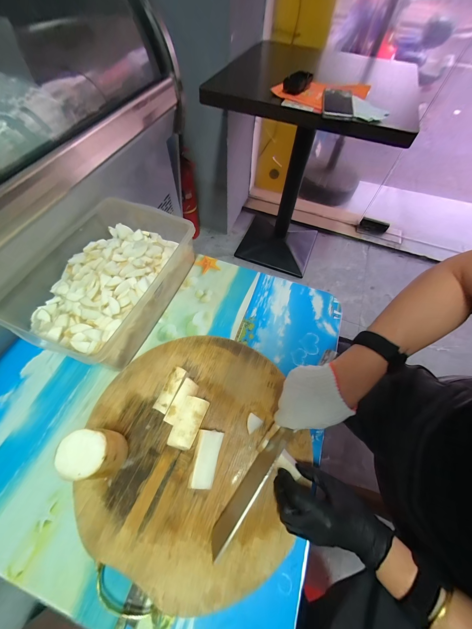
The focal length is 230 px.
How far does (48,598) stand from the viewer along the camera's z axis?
0.32 m

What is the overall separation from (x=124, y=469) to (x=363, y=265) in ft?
4.64

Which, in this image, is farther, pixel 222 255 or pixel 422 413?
pixel 222 255

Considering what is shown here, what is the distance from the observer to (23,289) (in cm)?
46.6

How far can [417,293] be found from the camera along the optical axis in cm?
32.6

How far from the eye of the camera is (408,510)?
1.088 ft

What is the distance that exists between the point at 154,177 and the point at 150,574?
170.1cm

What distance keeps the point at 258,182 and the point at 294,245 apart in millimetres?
755

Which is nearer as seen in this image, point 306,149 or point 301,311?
point 301,311

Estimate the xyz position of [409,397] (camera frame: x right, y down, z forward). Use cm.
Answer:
(34.1, 16.4, 44.3)

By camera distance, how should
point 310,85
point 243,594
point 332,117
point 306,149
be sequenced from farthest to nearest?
point 306,149 > point 310,85 > point 332,117 > point 243,594

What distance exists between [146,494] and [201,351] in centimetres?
24.4

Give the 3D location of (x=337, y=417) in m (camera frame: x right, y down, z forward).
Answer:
(0.135, 0.136, 0.298)

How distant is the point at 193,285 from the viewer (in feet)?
1.89

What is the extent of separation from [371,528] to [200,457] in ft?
0.81

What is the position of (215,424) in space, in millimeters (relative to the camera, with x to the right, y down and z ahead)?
(-37, 198, 406)

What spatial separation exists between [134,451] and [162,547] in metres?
0.14

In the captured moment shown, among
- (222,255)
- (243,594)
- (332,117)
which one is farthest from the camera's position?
(222,255)

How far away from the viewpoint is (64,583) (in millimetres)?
324

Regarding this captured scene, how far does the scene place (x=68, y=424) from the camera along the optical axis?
16.47 inches

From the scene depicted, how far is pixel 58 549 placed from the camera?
1.119ft

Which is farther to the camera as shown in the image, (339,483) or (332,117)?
(332,117)

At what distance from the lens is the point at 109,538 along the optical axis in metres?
0.33
